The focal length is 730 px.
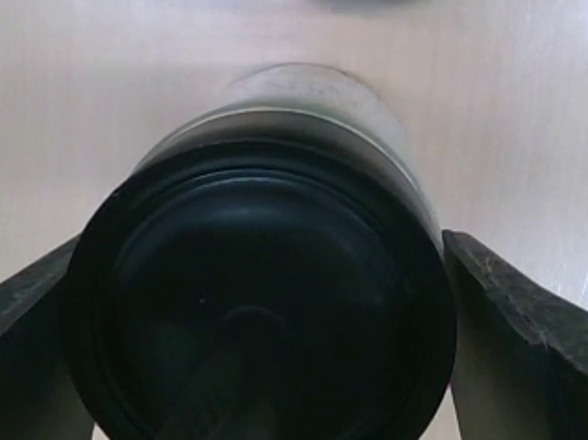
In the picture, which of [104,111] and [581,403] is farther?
[104,111]

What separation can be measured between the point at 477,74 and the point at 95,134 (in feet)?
0.374

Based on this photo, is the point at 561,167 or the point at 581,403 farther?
the point at 561,167

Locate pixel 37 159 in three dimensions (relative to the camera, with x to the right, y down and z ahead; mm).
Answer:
(-78, -18, 220)

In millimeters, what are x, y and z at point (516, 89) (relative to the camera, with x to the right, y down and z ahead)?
(64, -38, 204)

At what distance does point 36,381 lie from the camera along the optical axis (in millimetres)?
107

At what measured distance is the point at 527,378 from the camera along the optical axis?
0.091 metres

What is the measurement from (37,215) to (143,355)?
0.130m

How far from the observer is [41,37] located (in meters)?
0.210

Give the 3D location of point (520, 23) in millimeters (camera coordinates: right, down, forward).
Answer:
(64, -56, 199)

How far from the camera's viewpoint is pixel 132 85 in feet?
0.694

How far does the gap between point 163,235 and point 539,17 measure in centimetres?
14.1

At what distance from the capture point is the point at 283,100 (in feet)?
0.457

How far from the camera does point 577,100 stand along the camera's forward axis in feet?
0.669

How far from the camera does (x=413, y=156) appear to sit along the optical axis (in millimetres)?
212

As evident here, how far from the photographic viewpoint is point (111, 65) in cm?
21.0

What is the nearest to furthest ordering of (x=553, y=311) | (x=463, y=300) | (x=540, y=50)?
(x=553, y=311) < (x=463, y=300) < (x=540, y=50)

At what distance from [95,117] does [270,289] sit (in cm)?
13.0

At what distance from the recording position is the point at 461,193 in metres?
0.214

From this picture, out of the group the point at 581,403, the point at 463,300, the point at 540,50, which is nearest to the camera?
the point at 581,403

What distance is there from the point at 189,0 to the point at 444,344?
13.6cm

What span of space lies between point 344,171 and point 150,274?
0.105ft

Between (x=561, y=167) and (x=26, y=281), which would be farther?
(x=561, y=167)
